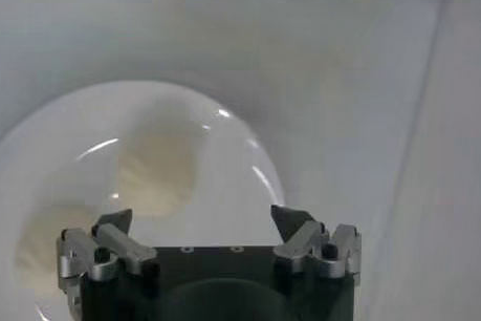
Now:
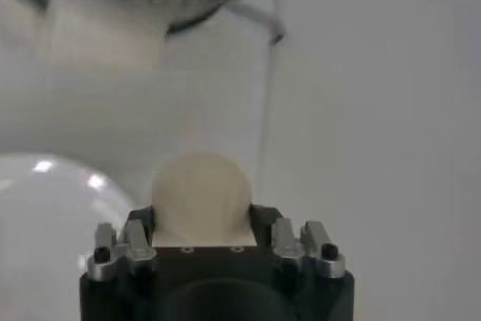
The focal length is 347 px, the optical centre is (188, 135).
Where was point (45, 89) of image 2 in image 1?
[186, 14]
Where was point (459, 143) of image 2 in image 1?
out of view
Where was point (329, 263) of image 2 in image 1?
on the gripper
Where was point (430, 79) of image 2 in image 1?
out of view
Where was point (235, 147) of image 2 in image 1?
[385, 112]
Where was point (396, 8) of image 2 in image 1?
out of view
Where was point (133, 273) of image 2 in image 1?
on the gripper
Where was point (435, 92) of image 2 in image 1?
out of view
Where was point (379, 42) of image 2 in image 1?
out of view
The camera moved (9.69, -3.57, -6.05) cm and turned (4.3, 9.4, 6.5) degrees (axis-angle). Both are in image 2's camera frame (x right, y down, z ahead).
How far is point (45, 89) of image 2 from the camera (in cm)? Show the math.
Same point in image 1: (186, 14)
Lens distortion: small
Corrected for the turn = (186, 14) rotated by (-4.3, -9.4, -6.5) degrees = (117, 45)
Parallax in x = 117 - 45 = 72 px
Pixels from centre = 117 - 188 = -71 px
Depth = (focal length * move right - pixels from centre * move ahead) / parallax = (347 * 9.69 - (-71) * (-6.05)) / 72 = (3362.43 - 429.55) / 72 = 2932.88 / 72 = 40.7 cm
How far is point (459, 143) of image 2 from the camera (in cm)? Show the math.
Same point in image 1: out of view, so can't triangulate
Estimated depth ≈ 78.6 cm
